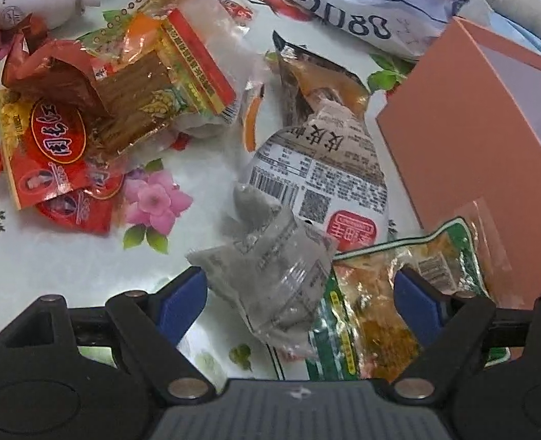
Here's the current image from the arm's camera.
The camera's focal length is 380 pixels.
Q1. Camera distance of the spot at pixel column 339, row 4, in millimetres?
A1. 315 mm

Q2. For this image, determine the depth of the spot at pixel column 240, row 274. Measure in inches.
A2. 6.6 in

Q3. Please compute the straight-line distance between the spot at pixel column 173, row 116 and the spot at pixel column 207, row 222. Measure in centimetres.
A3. 6.4 cm

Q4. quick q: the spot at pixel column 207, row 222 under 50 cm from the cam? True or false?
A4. true

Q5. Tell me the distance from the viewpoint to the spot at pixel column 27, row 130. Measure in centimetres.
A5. 18.4 cm

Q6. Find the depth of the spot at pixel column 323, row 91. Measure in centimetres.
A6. 23.7 cm

